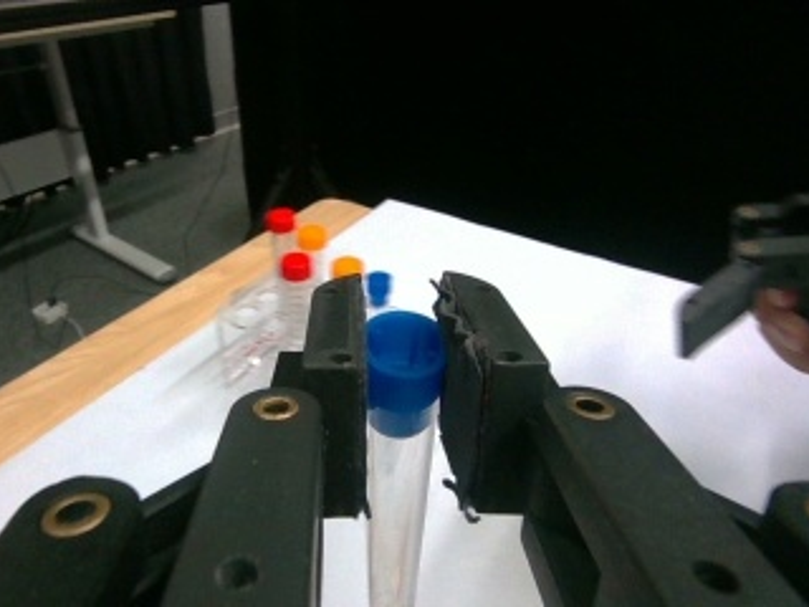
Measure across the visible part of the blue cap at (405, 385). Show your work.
Real size ~ 2.2 cm
Edges: (405, 312), (405, 436)
Apparent size = 436 - 312 = 124 px
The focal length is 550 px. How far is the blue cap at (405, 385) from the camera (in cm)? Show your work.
Distance from the camera = focal length * real size / apparent size = 550 * 2.2 / 124 = 9.8 cm
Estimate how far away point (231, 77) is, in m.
2.745
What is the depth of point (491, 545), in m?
0.325
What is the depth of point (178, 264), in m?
1.783
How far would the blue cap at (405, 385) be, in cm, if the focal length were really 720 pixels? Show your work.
Distance from the camera = focal length * real size / apparent size = 720 * 2.2 / 124 = 12.8 cm
